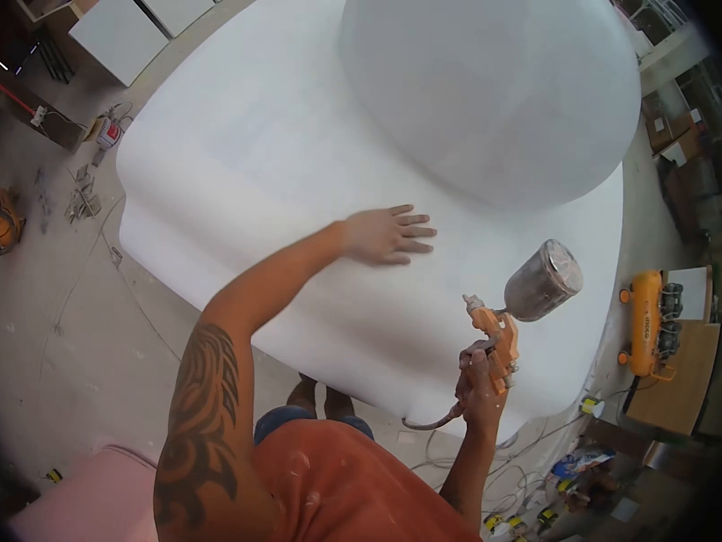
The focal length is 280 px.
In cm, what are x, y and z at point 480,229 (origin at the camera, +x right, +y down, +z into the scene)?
(25.8, -8.6, 55.3)

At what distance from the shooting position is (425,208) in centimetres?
55.2

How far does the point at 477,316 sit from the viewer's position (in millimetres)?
356

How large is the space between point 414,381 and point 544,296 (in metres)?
0.473

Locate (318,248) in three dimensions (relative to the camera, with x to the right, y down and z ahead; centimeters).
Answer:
(-6.7, -3.5, 42.8)

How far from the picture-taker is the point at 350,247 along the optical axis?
476mm

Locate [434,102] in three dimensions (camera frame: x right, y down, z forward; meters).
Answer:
(0.160, -0.346, 0.486)

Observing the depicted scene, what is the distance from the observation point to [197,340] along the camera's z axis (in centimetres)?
25.5

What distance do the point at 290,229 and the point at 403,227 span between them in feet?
0.805

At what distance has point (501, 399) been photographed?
0.318 metres

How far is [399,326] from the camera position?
577 millimetres

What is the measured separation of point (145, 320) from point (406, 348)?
141.4cm

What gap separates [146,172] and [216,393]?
2.101 feet

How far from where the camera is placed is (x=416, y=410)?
2.442ft

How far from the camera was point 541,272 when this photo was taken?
28.0cm

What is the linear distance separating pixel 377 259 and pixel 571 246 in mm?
521

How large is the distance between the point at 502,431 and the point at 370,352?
0.654 meters

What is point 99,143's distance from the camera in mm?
1010
